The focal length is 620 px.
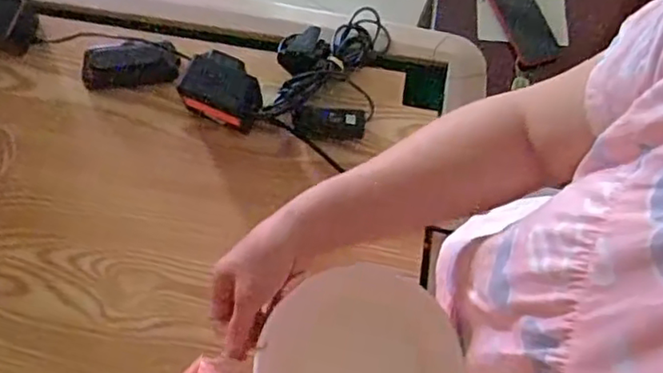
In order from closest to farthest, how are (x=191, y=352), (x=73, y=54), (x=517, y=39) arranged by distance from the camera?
(x=191, y=352) → (x=73, y=54) → (x=517, y=39)

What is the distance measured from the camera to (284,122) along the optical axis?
0.670 m

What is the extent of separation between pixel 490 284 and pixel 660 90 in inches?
6.83

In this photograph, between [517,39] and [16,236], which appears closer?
[16,236]

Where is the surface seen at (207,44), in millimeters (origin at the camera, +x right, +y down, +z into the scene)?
(-147, -168, 714)

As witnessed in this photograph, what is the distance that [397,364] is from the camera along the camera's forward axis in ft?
1.960

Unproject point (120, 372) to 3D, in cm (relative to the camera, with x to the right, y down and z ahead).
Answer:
(-20.7, 17.9, 62.0)

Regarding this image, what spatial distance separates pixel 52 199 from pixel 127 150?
0.311ft

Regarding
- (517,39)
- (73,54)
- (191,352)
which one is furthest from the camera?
(517,39)

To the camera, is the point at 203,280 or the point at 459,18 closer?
the point at 203,280

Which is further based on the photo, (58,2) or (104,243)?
(58,2)

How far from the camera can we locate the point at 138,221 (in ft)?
2.167

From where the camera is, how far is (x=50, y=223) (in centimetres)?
66.1

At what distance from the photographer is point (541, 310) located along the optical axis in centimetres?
36.5

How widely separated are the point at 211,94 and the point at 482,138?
0.302 metres

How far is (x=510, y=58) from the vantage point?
1.092m

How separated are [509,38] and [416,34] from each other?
435 mm

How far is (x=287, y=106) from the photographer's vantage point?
26.38 inches

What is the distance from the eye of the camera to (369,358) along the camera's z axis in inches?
23.44

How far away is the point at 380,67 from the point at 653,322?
1.547 feet

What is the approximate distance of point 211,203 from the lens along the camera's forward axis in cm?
67.3

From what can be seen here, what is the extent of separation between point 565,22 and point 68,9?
2.756ft

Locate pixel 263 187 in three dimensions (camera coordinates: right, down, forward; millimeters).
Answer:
(-75, 0, 678)
